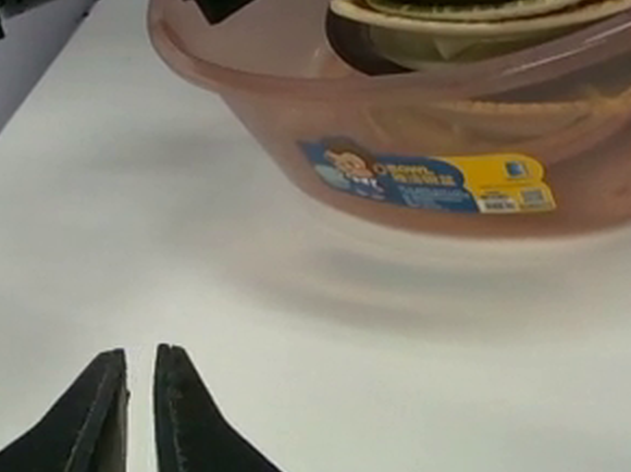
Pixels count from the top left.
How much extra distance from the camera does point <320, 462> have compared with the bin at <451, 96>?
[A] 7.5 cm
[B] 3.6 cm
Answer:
A
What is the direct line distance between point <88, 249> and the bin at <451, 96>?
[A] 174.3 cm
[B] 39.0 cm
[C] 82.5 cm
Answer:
B
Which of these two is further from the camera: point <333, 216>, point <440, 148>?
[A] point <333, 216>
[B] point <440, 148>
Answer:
A
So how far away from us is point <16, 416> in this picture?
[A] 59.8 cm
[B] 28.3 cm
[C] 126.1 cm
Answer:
A
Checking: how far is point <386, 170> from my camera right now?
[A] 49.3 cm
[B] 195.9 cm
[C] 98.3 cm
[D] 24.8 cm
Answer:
A
